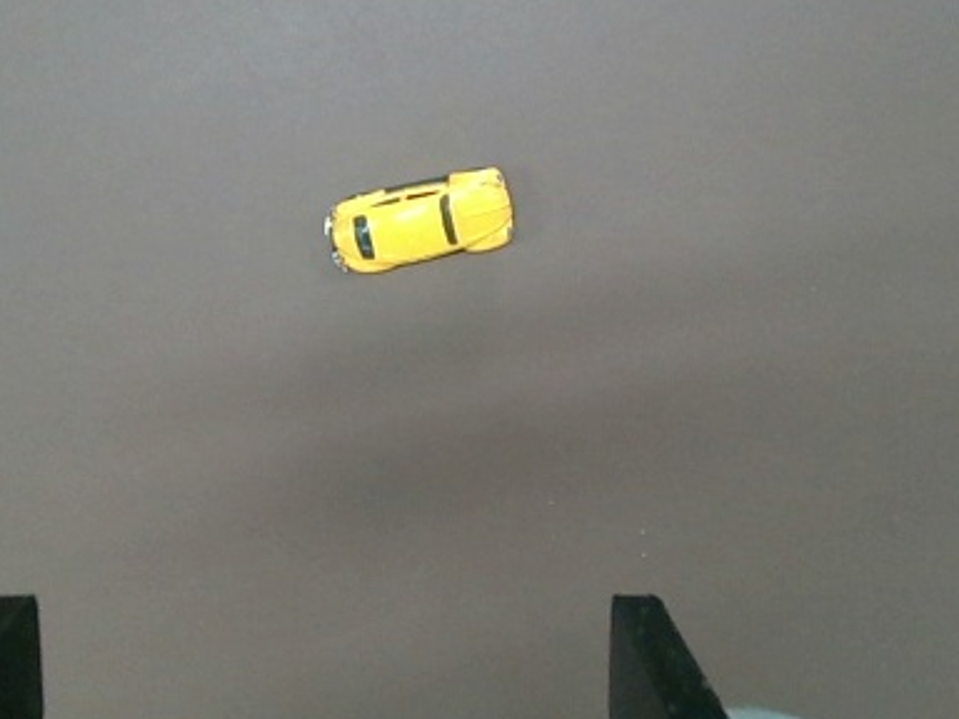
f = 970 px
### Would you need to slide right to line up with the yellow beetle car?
yes

